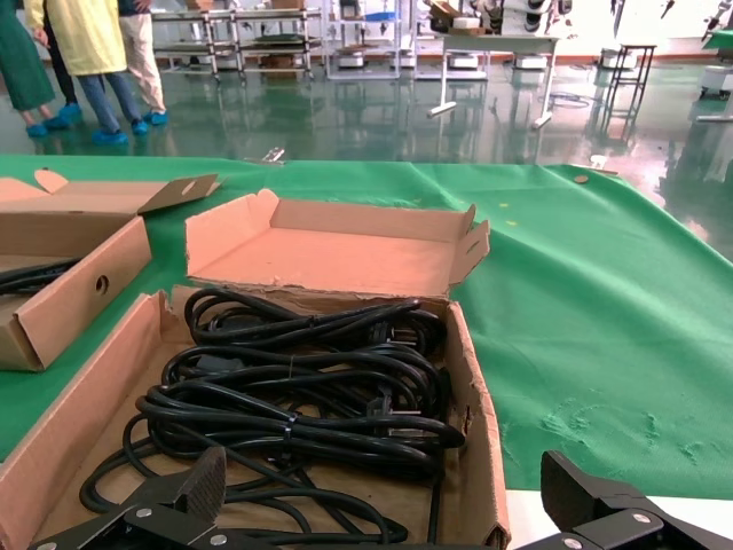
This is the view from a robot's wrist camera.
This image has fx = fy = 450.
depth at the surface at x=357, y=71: 4.73 meters
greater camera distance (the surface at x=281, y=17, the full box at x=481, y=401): the surface at x=281, y=17
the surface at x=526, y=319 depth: 0.38 meters
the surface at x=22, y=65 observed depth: 3.03 meters
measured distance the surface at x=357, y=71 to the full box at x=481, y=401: 5.02 meters
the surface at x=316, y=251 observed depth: 0.46 meters
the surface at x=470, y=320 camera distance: 0.38 meters
